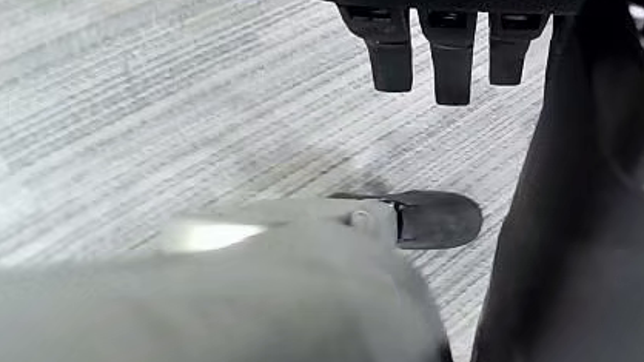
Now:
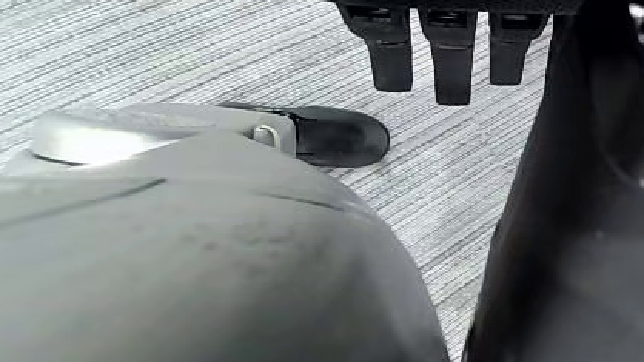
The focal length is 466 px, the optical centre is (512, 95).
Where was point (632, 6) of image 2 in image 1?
on the gripper
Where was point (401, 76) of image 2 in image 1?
on the gripper
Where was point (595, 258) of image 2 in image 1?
on the gripper
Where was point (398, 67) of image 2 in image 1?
on the gripper
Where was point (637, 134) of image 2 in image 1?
on the gripper
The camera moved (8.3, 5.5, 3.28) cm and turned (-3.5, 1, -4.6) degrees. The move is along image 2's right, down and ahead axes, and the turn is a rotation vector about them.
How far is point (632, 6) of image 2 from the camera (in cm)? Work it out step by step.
In image 1: it moves with the camera, so can't triangulate
Depth by eye ≈ 6.3 cm
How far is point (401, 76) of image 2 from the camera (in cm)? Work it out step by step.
In image 1: it moves with the camera, so can't triangulate
Depth by eye ≈ 16.1 cm
